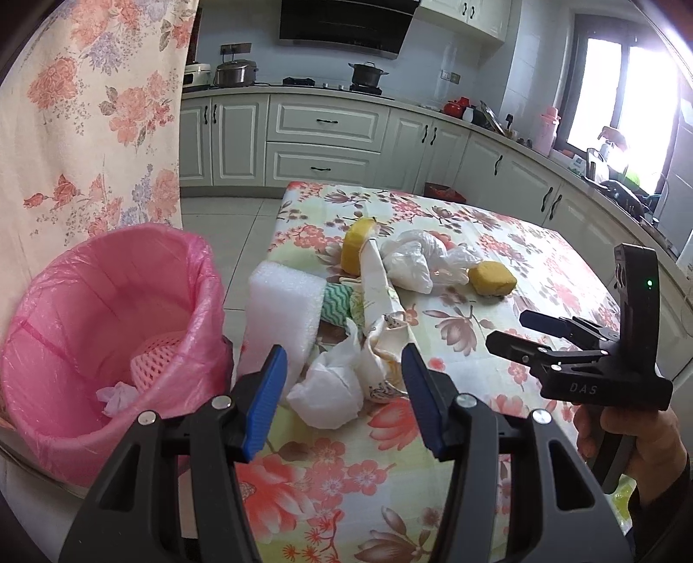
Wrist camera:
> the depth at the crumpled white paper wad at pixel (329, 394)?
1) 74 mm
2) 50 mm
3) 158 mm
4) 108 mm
3
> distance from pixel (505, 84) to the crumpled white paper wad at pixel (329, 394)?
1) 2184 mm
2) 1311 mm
1
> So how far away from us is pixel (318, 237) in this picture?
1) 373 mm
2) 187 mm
1
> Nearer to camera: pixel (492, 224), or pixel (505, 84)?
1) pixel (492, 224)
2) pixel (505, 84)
1
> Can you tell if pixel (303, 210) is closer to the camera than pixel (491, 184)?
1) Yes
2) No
1
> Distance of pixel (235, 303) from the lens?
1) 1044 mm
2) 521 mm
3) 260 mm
1
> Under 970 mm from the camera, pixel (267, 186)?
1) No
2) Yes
1
